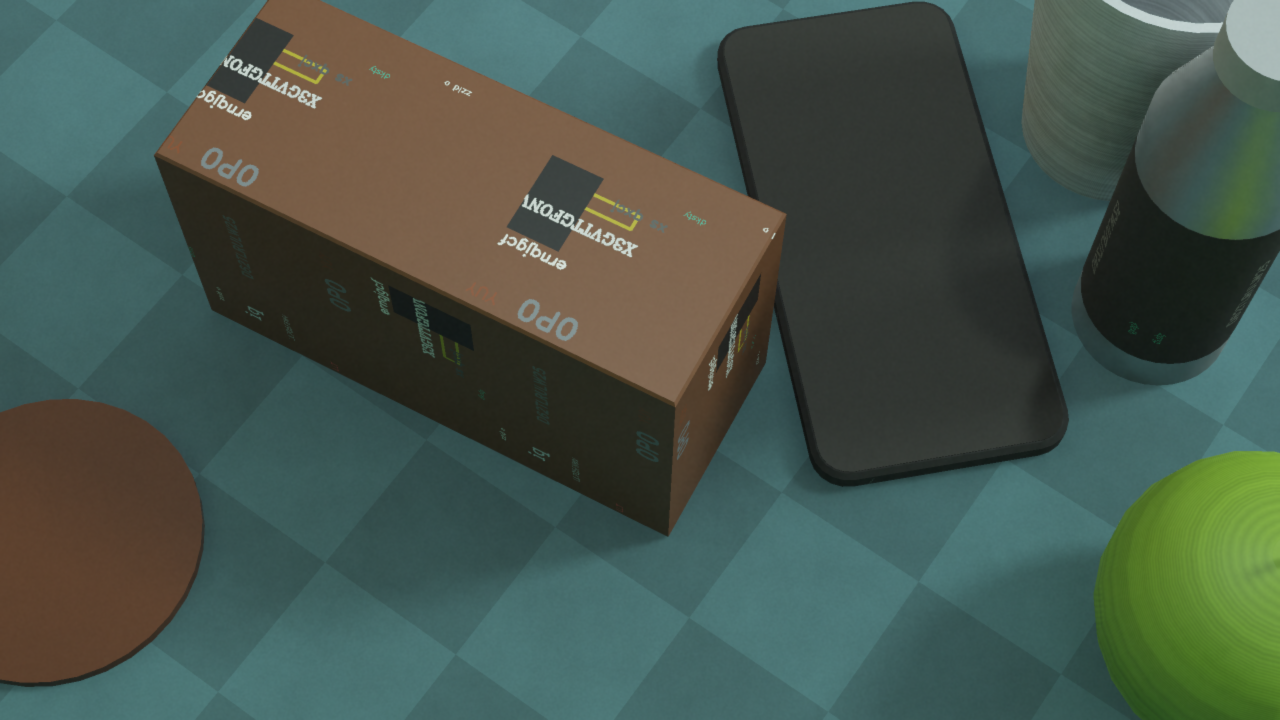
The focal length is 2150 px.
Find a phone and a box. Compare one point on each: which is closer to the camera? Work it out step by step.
Phone: pixel (890, 246), depth ≈ 65.4 cm
Box: pixel (476, 254), depth ≈ 55.7 cm
Depths: 55.7 < 65.4
Answer: box
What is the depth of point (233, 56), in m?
0.583
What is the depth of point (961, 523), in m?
0.624
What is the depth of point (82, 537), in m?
0.615
